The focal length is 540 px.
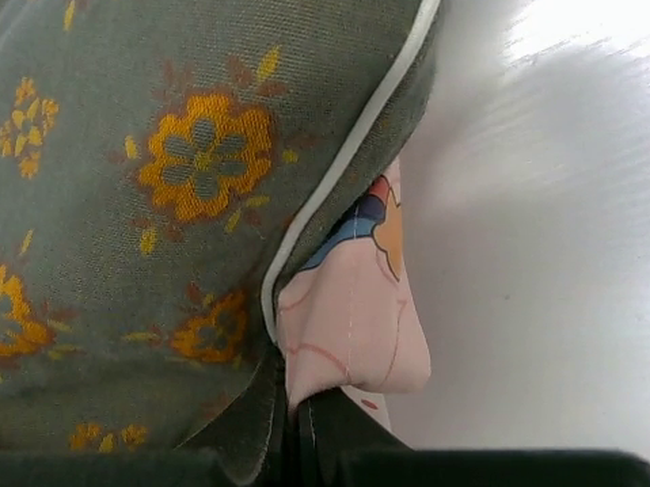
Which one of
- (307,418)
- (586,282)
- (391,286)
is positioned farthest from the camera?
(586,282)

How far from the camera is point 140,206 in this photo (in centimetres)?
10.5

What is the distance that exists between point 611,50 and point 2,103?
0.150 meters

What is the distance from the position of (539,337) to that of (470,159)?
0.059 metres

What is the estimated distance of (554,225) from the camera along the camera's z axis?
0.514 ft

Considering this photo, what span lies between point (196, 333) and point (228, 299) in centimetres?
1.2

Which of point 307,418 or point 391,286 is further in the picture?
point 391,286

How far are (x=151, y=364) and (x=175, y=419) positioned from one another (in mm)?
18

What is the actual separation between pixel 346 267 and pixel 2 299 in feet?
0.257

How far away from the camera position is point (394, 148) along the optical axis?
0.377 ft

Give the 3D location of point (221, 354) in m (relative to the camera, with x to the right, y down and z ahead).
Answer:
(-0.026, 0.028, 0.130)

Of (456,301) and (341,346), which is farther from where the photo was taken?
(456,301)

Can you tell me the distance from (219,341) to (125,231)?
36 mm

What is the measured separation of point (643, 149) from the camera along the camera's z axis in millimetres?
144

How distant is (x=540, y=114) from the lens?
0.495 ft

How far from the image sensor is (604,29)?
0.462 feet

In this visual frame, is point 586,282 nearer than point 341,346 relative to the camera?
No

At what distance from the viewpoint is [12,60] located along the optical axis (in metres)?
0.121

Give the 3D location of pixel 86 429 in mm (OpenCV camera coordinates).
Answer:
(-62, 48, 131)

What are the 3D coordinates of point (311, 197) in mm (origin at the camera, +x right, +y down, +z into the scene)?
(-3, -9, 112)

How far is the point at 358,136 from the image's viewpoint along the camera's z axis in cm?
10.7

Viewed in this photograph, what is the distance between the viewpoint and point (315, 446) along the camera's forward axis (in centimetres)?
7.8

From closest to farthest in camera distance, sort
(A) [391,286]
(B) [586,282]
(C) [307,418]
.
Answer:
(C) [307,418]
(A) [391,286]
(B) [586,282]
